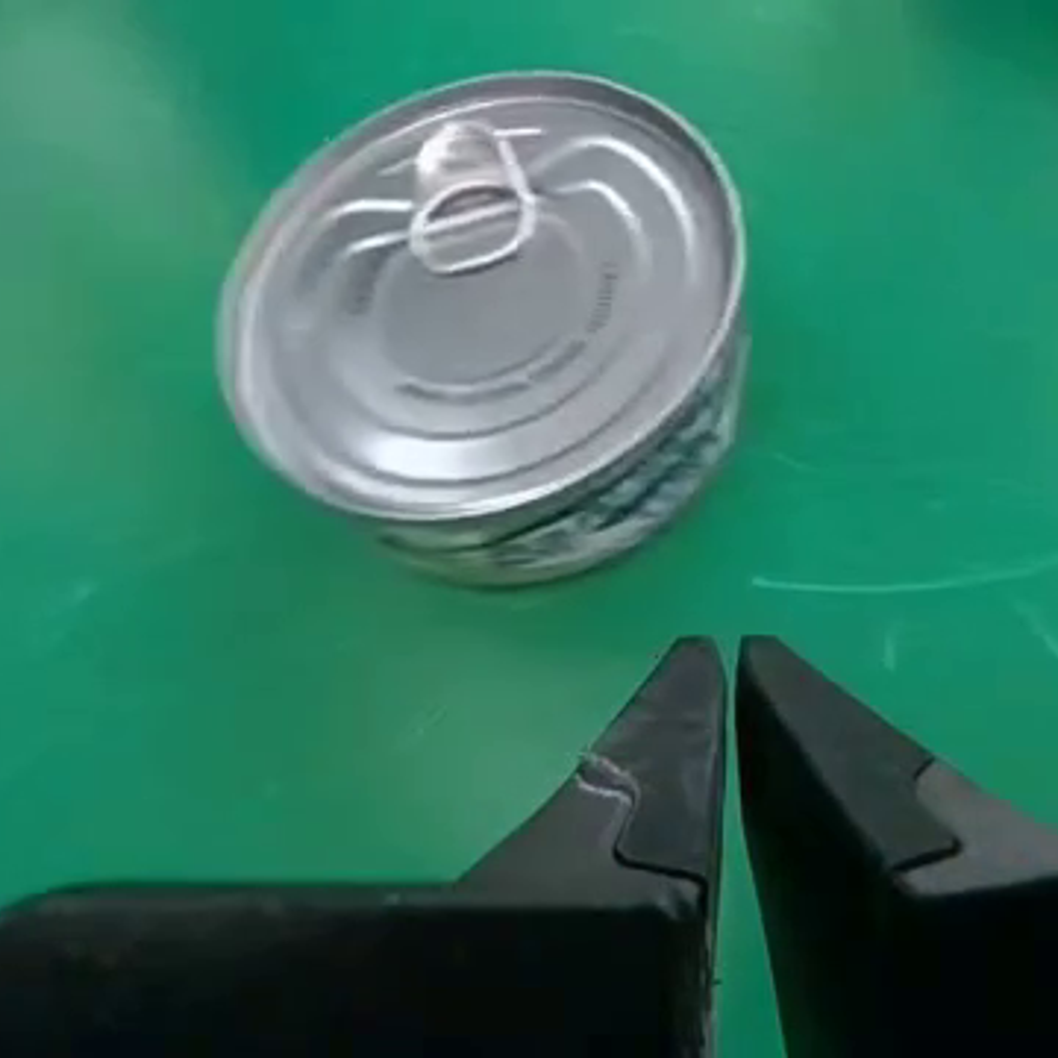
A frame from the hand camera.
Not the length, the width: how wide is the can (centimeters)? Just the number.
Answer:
8.3
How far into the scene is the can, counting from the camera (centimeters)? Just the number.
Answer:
14.9
